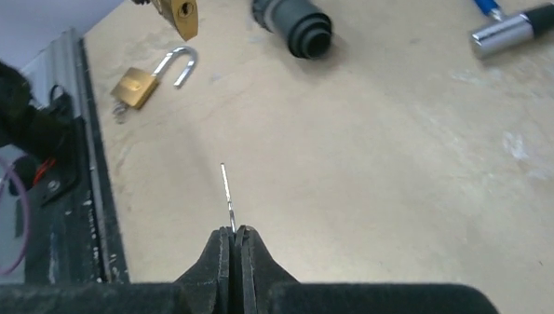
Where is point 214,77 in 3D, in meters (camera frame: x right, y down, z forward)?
(-0.079, -0.099, 0.501)

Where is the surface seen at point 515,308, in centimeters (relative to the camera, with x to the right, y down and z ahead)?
(15.0, 9.6, 27.0)

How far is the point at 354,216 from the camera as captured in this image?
342 millimetres

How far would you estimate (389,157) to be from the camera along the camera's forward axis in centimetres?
35.3

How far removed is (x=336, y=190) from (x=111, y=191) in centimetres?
28.7

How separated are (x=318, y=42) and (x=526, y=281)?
264mm

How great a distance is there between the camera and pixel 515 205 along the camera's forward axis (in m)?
0.297

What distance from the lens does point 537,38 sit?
34.6 cm

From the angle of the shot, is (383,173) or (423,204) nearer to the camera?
(423,204)

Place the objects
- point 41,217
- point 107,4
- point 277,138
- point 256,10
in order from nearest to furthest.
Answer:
1. point 277,138
2. point 256,10
3. point 41,217
4. point 107,4

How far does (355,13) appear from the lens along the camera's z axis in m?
0.448

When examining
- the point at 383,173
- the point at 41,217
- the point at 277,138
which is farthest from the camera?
the point at 41,217

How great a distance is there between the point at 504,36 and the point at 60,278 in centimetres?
50.4

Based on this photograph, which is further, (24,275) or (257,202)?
(24,275)

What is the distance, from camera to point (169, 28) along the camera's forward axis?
0.602m

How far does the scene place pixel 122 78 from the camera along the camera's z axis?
22.25 inches

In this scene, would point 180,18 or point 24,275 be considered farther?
point 24,275

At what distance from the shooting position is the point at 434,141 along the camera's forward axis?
1.126 feet

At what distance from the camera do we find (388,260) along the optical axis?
314mm

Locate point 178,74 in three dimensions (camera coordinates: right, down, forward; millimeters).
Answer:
(-135, -113, 539)

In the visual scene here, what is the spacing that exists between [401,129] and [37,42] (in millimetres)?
717

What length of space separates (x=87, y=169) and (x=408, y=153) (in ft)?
1.334

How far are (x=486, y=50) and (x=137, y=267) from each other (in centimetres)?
38.4
